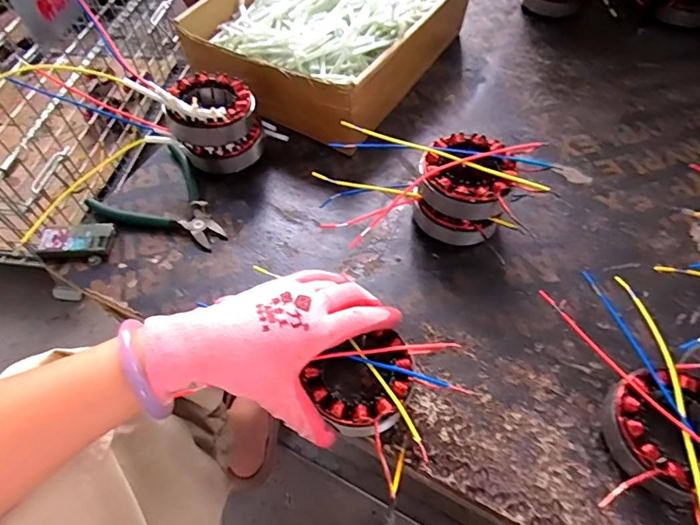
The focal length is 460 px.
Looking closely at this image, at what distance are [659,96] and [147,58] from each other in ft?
3.924

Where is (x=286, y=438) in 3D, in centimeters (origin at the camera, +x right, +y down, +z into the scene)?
(-10.4, 28.7, 74.9)

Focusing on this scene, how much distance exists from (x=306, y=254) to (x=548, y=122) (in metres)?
0.346

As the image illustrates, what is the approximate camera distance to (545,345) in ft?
1.290

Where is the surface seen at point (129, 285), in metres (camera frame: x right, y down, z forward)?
(-0.207, 0.022, 0.429)

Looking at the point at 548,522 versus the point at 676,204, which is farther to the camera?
the point at 676,204

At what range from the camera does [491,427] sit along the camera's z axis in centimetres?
35.6

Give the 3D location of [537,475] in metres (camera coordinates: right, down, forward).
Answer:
(0.137, 0.156, 0.335)

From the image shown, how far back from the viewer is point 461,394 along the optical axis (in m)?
0.371

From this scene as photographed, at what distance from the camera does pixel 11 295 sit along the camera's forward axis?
1112mm

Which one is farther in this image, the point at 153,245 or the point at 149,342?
the point at 153,245

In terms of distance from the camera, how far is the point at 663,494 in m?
0.326

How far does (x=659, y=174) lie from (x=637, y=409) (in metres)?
0.303

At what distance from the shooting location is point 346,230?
465 millimetres

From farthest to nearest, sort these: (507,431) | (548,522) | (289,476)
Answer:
(289,476) → (507,431) → (548,522)

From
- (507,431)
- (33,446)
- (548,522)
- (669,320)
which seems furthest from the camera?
(669,320)

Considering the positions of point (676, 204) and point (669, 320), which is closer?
point (669, 320)

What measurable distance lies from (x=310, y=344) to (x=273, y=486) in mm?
636

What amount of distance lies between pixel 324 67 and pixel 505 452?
1.367 ft

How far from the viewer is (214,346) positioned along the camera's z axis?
0.959 feet

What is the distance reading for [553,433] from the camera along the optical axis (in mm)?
352

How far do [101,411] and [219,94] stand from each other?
33.8cm

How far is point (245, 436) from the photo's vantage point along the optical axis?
0.676 metres
